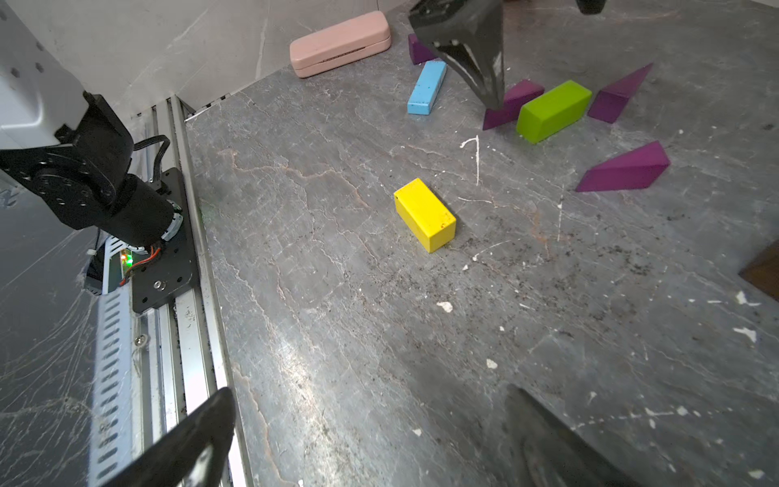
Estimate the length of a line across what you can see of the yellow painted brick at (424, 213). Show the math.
True span: about 6.4 cm
Opposite edges: (404, 186), (447, 243)
Apparent span = sqrt((447 - 404)^2 + (243 - 186)^2) = 71 px
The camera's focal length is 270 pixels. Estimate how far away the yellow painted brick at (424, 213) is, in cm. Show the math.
Distance from the camera = focal length * true span / apparent span = 270 * 6.4 / 71 = 24.3 cm
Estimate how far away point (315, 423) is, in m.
0.211
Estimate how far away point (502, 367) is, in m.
0.203
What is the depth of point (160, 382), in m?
0.250
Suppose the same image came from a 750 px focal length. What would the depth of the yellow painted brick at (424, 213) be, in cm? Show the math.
Distance from the camera = focal length * true span / apparent span = 750 * 6.4 / 71 = 67.6 cm
